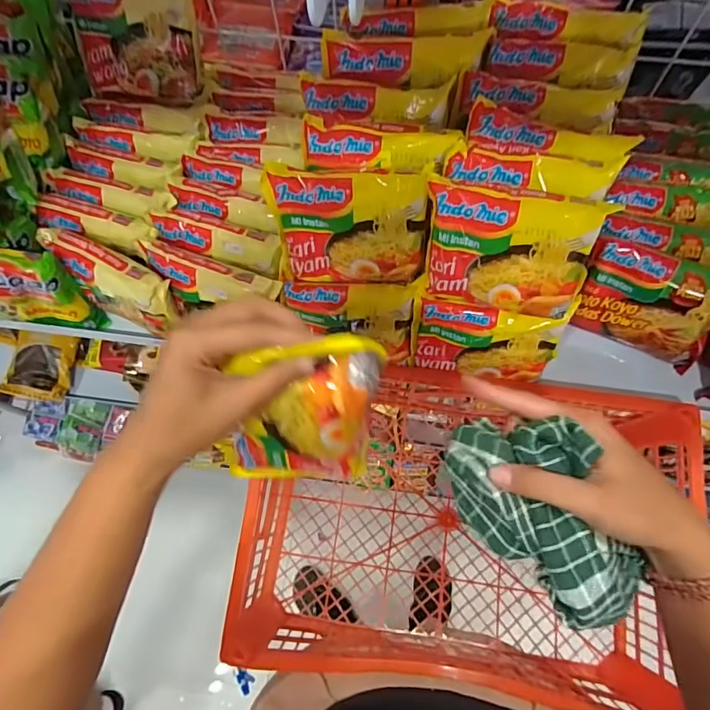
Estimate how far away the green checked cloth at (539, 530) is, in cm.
29.1
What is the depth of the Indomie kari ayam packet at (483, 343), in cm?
44.0
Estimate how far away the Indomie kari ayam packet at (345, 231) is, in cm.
41.0
